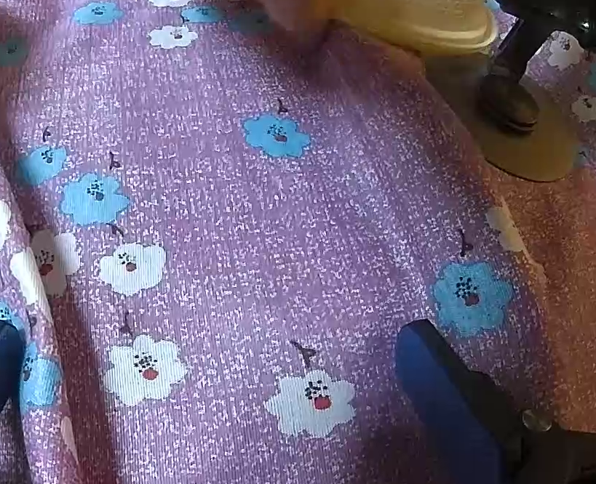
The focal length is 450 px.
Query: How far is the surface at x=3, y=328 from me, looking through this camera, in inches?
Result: ~3.6in
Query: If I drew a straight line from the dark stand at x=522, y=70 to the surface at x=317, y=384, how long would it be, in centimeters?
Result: ~17.4cm
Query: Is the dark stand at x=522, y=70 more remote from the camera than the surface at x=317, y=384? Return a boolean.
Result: true
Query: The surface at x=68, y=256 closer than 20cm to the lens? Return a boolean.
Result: true
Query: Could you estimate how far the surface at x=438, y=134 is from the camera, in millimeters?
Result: ~137mm
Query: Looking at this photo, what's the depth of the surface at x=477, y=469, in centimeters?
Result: ~7.4cm
